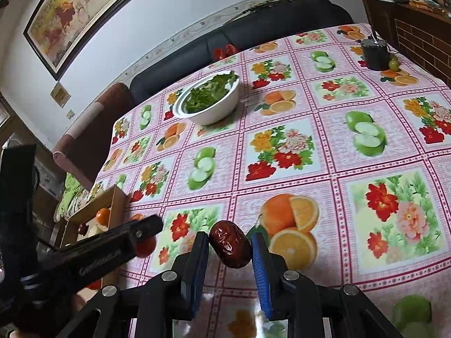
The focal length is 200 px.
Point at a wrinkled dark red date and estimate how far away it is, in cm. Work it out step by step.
Pixel: (230, 247)
Edge pixels: (216, 253), (244, 234)
Size in the image = sqrt((244 - 216)**2 + (253 - 234)**2) = 34 px
Real size ~ 2.1 cm
Depth = focal length * real size / size in the image = 200 * 2.1 / 34 = 12.4 cm
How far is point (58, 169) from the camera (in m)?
2.478
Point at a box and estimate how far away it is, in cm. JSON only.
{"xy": [114, 203], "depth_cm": 33.1}
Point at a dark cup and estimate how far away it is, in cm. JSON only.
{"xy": [376, 52], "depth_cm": 23.4}
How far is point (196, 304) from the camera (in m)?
0.071
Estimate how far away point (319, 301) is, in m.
0.061
